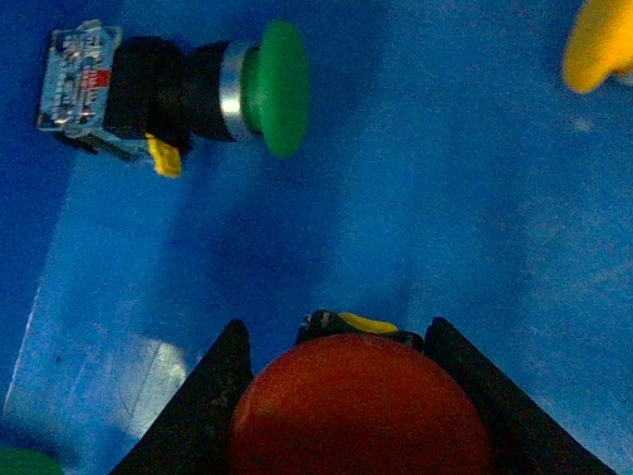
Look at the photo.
Compute the depth of the point at (113, 136) in camera coordinates. Answer in mm.
Answer: 147 mm from the camera.
Is the point at (376, 150) more remote from the camera than the point at (308, 463)? Yes or no?
Answer: yes
Report the point-to-point distance between the point at (384, 186) and the point at (490, 234). Answer in mm.
Answer: I get 35 mm.
Give me the range from the camera to the point at (384, 186). Answer in mm.
Answer: 163 mm, roughly.
